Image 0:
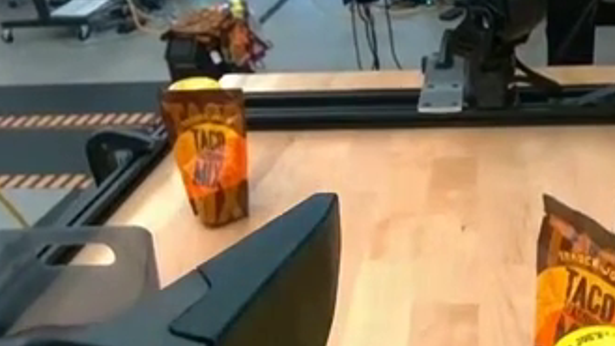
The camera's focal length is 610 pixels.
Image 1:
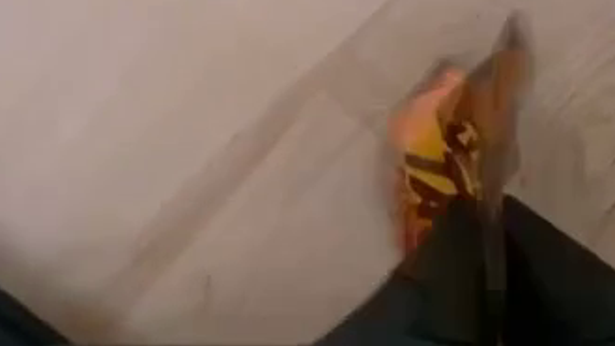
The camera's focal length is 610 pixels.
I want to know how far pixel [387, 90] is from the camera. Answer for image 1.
Approx. 18.1 cm
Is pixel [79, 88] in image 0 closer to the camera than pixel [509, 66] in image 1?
No
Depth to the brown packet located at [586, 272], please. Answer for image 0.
Approx. 31.4 cm
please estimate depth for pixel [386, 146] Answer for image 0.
Approx. 66.7 cm
